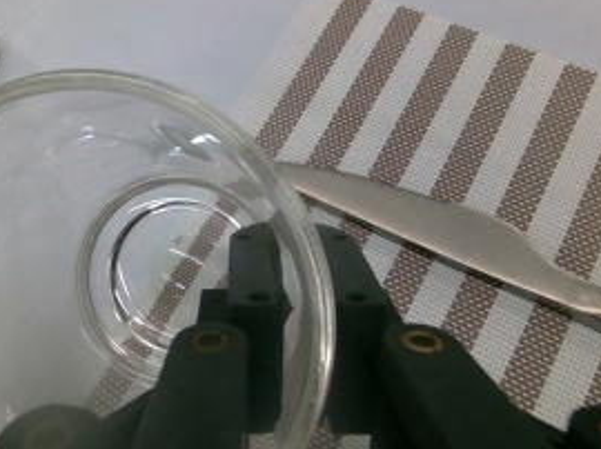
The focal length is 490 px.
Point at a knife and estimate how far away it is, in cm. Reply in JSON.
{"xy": [490, 241], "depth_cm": 16.3}
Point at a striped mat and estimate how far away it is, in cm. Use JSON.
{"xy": [557, 150], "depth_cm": 17.2}
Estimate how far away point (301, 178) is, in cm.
18.0
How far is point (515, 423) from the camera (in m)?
0.05
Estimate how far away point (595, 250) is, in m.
0.16
